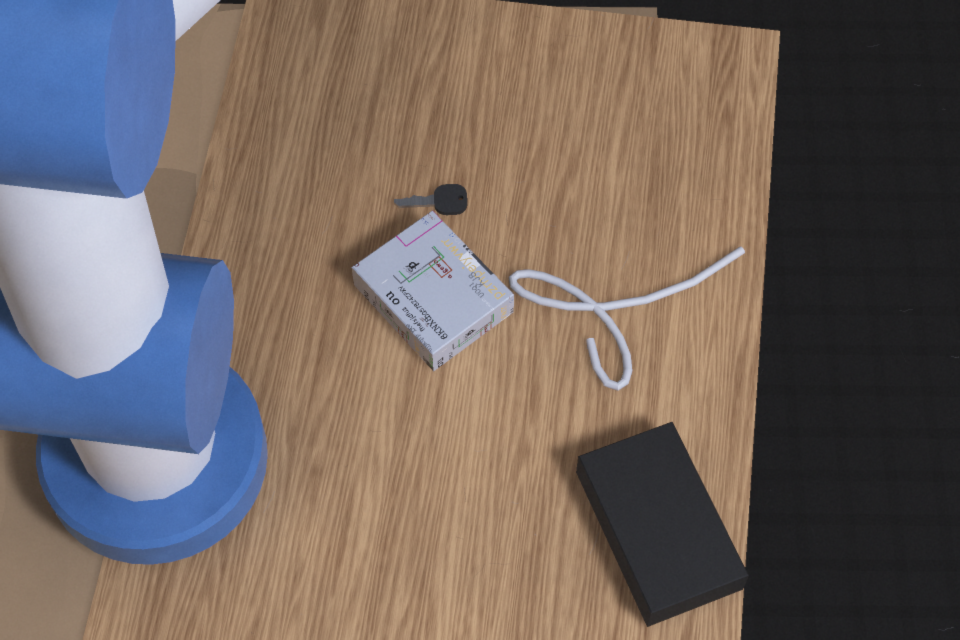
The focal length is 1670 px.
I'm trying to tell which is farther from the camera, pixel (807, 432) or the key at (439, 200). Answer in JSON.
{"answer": "pixel (807, 432)"}
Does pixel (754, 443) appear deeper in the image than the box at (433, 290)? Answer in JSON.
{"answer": true}
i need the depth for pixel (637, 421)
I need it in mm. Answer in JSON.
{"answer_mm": 1091}
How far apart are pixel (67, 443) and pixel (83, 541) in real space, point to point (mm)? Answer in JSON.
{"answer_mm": 62}
